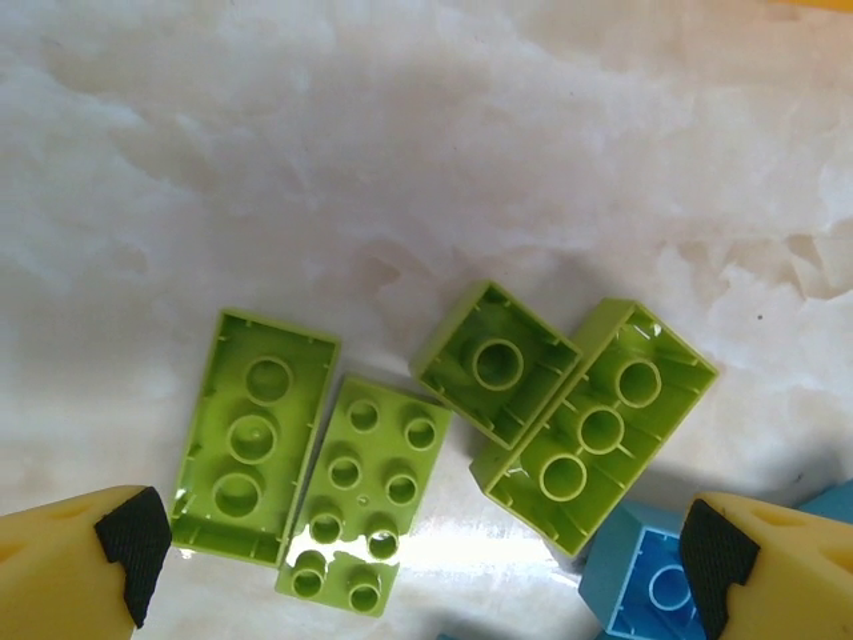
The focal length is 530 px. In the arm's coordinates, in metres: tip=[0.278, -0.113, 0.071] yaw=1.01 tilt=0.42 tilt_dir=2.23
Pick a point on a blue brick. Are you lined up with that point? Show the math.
Blue brick: at (651, 590)
Where the gripper would land: (394, 438)
Gap right in the image ≈ 0.069 m
Gap up in the image ≈ -0.042 m
Image right, in the arm's axes = (cos(yaw), sin(yaw)) = (cos(1.01), sin(1.01)) = (0.532, 0.847)
Image up, in the arm's axes = (-sin(yaw), cos(yaw)) = (-0.847, 0.532)
Move = gap right · image right + gap up · image up = 0.069 · (0.532, 0.847) + (-0.042) · (-0.847, 0.532) = (0.072, 0.036) m
Goal = tip + move = (0.278, -0.113) + (0.072, 0.036) = (0.350, -0.077) m
Distance to move = √(0.072² + 0.036²) = 0.080 m
Lined up (within 0.02 m)? 0.080 ≥ 0.02, so no
